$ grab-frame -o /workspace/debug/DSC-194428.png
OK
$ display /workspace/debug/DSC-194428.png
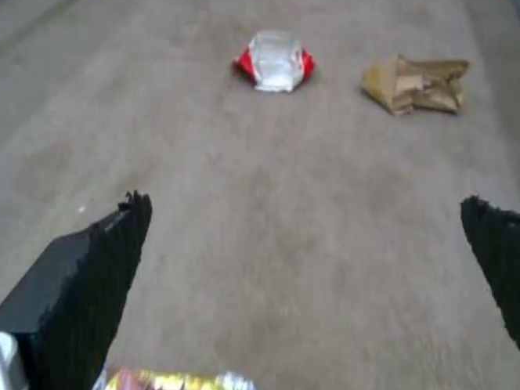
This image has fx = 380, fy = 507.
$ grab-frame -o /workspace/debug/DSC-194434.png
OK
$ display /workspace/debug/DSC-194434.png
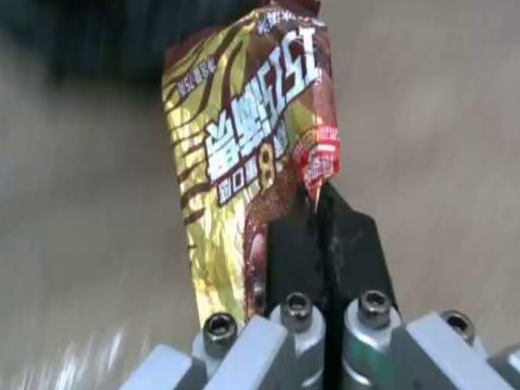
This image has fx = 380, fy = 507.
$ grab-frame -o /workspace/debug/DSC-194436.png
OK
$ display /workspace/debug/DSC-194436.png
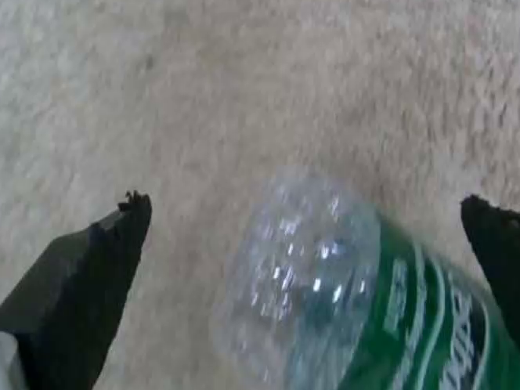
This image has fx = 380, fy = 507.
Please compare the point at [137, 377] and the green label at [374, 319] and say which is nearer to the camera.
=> green label at [374, 319]
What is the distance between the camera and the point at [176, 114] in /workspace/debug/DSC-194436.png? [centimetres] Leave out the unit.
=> 16.7
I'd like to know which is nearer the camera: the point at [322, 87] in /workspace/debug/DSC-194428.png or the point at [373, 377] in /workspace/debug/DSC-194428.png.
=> point at [373, 377] in /workspace/debug/DSC-194428.png
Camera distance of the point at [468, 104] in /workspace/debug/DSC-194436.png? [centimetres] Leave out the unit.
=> 16.7
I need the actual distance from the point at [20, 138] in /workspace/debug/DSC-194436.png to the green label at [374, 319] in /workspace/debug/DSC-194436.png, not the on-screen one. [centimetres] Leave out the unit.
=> 15.5
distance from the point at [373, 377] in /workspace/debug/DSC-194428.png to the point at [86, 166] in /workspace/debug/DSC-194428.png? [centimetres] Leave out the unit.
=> 44.3
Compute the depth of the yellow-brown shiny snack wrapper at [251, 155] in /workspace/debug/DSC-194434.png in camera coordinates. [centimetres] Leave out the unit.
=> 16.4
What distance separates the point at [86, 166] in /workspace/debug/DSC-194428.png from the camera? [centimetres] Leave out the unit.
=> 56.1
